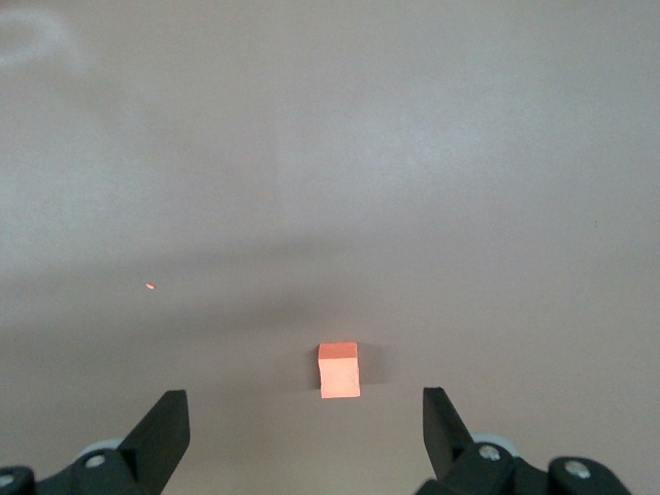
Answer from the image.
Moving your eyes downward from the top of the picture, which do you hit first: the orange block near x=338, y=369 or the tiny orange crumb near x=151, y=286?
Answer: the tiny orange crumb
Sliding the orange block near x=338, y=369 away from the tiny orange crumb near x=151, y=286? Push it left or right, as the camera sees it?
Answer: right
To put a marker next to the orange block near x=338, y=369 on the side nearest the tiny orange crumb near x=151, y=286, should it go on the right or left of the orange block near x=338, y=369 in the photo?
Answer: left
